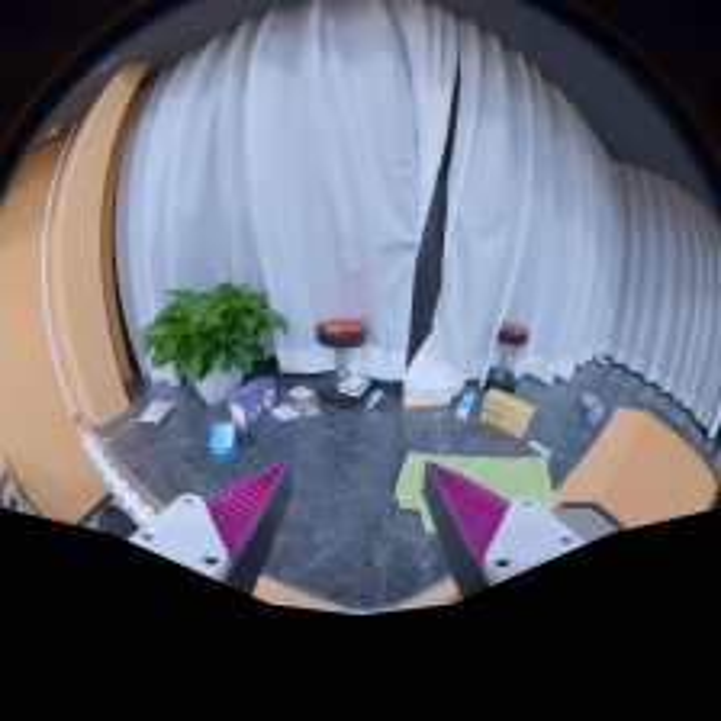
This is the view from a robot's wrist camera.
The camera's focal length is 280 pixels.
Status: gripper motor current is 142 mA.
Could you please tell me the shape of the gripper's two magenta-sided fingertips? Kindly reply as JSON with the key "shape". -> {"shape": "triangular"}
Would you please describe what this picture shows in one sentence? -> A fisheye view from a two-fingered gripper shows a dark floor scattered with small boxes and other items, with a leafy potted plant, a green cloth and long pale curtains behind.
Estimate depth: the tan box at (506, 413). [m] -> 0.795
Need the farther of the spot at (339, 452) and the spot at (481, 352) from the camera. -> spot at (481, 352)
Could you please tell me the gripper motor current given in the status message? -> The gripper motor current is 142 mA.
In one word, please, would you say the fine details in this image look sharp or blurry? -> Blurry
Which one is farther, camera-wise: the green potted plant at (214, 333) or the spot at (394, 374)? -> spot at (394, 374)
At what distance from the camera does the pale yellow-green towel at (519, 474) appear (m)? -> 0.599
